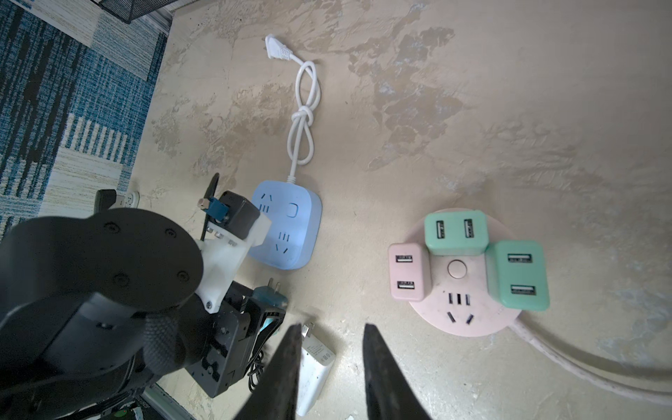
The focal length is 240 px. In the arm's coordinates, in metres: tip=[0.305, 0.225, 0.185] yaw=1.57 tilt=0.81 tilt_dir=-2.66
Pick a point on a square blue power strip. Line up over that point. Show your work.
Square blue power strip: pixel (290, 204)
Where the gripper would land: (406, 298)
Error right in the image ~ -0.126 m
Error up in the image ~ 0.099 m
Image right, in the arm's axes = (cos(yaw), sin(yaw)) = (cos(1.57), sin(1.57)) = (0.001, 1.000)
Image up, in the arm's axes = (-sin(yaw), cos(yaw)) = (-1.000, 0.001)
Move = error right * image right + error up * image up = -0.126 * (0.001, 1.000) + 0.099 * (-1.000, 0.001) = (-0.099, -0.126) m
Target = tip + move = (0.305, 0.225) + (-0.099, -0.126) = (0.206, 0.099) m
Length of the move = sqrt((-0.099)**2 + (-0.126)**2) = 0.160 m
Lined up to begin with (within 0.02 m)? 0.160 >= 0.02, so no
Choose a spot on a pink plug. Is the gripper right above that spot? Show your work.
Pink plug: pixel (409, 256)
Where the gripper would land: (406, 298)
Error right in the image ~ 0.018 m
Error up in the image ~ 0.037 m
Image right, in the arm's axes = (cos(yaw), sin(yaw)) = (cos(1.57), sin(1.57)) = (0.001, 1.000)
Image up, in the arm's axes = (-sin(yaw), cos(yaw)) = (-1.000, 0.001)
Move = error right * image right + error up * image up = 0.018 * (0.001, 1.000) + 0.037 * (-1.000, 0.001) = (-0.037, 0.018) m
Target = tip + move = (0.305, 0.225) + (-0.037, 0.018) = (0.268, 0.243) m
Length of the move = sqrt((-0.037)**2 + 0.018**2) = 0.041 m
Lined up (within 0.02 m)? 0.041 >= 0.02, so no
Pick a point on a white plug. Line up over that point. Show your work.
White plug: pixel (318, 357)
Where the gripper would land: (406, 298)
Error right in the image ~ -0.090 m
Error up in the image ~ -0.058 m
Image right, in the arm's axes = (cos(yaw), sin(yaw)) = (cos(1.57), sin(1.57)) = (0.001, 1.000)
Image up, in the arm's axes = (-sin(yaw), cos(yaw)) = (-1.000, 0.001)
Move = error right * image right + error up * image up = -0.090 * (0.001, 1.000) + (-0.058) * (-1.000, 0.001) = (0.058, -0.090) m
Target = tip + move = (0.305, 0.225) + (0.058, -0.090) = (0.363, 0.135) m
Length of the move = sqrt(0.058**2 + (-0.090)**2) = 0.107 m
Lined up to begin with (within 0.02 m)? 0.107 >= 0.02, so no
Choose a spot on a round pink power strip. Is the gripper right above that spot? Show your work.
Round pink power strip: pixel (458, 308)
Where the gripper would land: (406, 298)
Error right in the image ~ 0.047 m
Error up in the image ~ -0.002 m
Image right, in the arm's axes = (cos(yaw), sin(yaw)) = (cos(1.57), sin(1.57)) = (0.001, 1.000)
Image up, in the arm's axes = (-sin(yaw), cos(yaw)) = (-1.000, 0.001)
Move = error right * image right + error up * image up = 0.047 * (0.001, 1.000) + (-0.002) * (-1.000, 0.001) = (0.002, 0.047) m
Target = tip + move = (0.305, 0.225) + (0.002, 0.047) = (0.307, 0.272) m
Length of the move = sqrt(0.002**2 + 0.047**2) = 0.047 m
Lined up (within 0.02 m)? 0.047 >= 0.02, so no
